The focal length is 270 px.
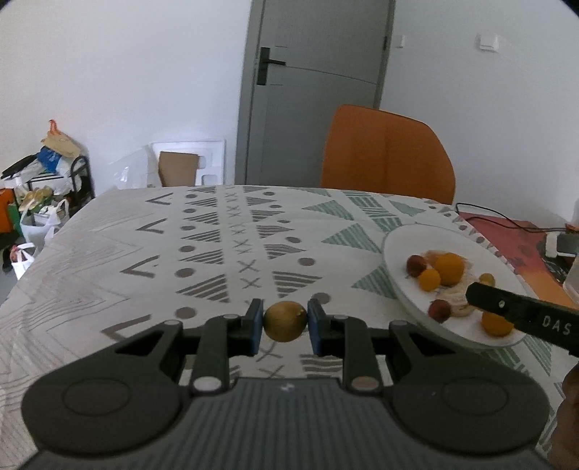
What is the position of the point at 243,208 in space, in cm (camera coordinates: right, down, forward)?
(-6.5, -4.9, 38.8)

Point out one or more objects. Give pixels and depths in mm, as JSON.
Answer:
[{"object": "brown fruit", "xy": [284, 320], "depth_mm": 129}]

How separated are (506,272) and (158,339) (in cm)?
38.8

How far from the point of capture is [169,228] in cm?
32.2

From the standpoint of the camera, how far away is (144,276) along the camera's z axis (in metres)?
0.244

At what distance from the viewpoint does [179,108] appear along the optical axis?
1352mm

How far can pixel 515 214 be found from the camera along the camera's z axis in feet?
2.342

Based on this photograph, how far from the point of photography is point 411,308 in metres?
0.221

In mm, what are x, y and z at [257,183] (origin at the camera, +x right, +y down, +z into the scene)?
(-199, -379, 1710)

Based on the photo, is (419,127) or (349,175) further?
(419,127)

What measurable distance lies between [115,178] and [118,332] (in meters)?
1.507

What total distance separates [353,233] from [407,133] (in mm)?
585

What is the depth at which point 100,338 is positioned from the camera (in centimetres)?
17.3

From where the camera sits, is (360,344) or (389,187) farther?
(389,187)

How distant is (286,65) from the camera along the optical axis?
132.9 cm

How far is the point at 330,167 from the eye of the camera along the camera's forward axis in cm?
65.2

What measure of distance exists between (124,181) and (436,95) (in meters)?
1.749

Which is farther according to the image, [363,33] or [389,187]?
[363,33]
